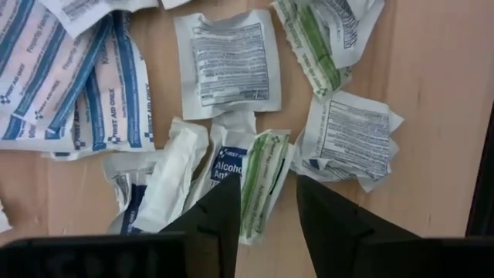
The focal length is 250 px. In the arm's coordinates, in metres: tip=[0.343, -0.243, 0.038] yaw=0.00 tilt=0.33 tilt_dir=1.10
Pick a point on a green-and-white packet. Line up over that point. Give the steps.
Green-and-white packet: pixel (262, 181)
Where the gripper would land: (266, 179)
Error right in the image ≈ -0.002 m
Error up in the image ≈ -0.001 m
Image right, in the arm's axes = (cos(yaw), sin(yaw)) = (cos(0.00), sin(0.00)) = (1.000, 0.000)
Image up, in the arm's axes = (-sin(yaw), cos(yaw)) = (0.000, 1.000)
Move = error right · image right + error up · image up = -0.002 · (1.000, 0.000) + (-0.001) · (0.000, 1.000) = (-0.002, -0.001) m
Target = tip + move = (0.343, -0.243) + (-0.002, -0.001) = (0.341, -0.244) m
Distance to move = √((-0.002)² + (-0.001)²) = 0.002 m
Lined up to begin with (within 0.02 m)? 0.002 < 0.02, so yes
